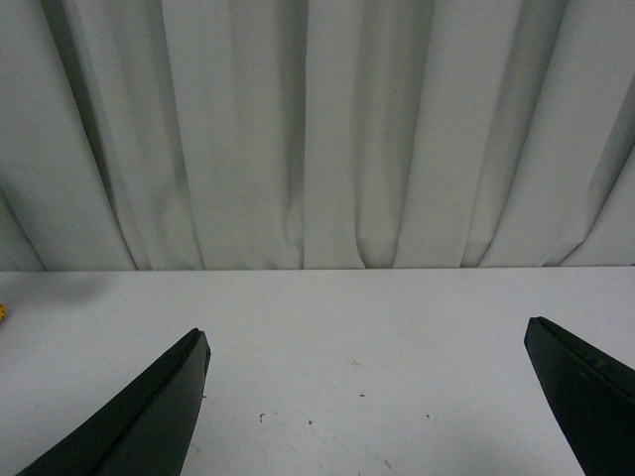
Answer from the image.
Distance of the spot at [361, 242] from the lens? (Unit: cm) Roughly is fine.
Roughly 54 cm from the viewpoint.
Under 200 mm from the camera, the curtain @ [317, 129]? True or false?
False
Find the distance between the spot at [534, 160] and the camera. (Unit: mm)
About 453 mm from the camera.
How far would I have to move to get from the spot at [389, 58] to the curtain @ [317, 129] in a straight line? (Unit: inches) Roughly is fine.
That's roughly 4 in.
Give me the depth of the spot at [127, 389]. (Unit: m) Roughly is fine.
Looks like 0.08 m.
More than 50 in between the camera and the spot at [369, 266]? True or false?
False
